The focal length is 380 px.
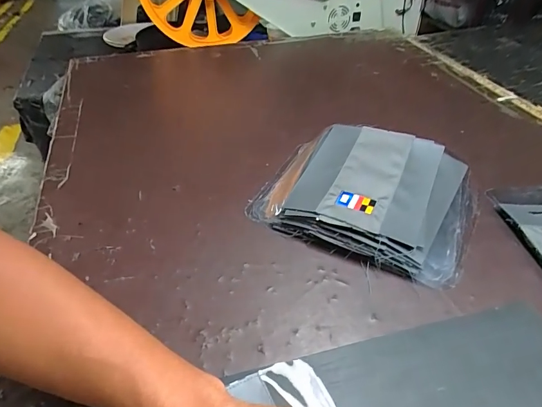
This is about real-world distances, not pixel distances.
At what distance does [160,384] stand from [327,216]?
11.22 inches

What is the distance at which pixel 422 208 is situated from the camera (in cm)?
50.9

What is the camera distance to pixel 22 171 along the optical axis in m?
1.989

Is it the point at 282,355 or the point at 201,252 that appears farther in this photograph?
the point at 201,252

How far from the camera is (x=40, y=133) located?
3.433 ft

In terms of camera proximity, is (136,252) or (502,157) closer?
(136,252)

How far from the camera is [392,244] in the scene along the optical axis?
46.0 cm

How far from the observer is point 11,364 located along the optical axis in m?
0.283

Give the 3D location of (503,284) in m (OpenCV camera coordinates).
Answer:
(0.271, 0.094, 0.447)

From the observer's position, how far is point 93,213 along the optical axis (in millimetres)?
532

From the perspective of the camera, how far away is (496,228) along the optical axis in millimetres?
524

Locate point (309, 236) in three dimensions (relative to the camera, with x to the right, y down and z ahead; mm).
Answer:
(50, 42, 491)

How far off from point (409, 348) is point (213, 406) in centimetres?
20.9

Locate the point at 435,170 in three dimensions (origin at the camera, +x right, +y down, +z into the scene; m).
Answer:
(0.243, -0.049, 0.567)

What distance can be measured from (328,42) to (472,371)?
0.942 meters

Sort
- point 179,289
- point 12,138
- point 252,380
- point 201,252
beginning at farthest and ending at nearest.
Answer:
point 12,138
point 201,252
point 179,289
point 252,380

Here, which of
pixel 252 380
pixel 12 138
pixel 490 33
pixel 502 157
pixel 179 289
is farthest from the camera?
pixel 12 138

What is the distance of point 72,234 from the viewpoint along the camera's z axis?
0.504 meters

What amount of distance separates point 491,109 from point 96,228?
2.550ft

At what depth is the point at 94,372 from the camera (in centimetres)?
27.6

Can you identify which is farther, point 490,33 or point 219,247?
point 490,33

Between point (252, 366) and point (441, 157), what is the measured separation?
0.415 m

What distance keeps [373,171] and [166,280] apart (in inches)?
12.84
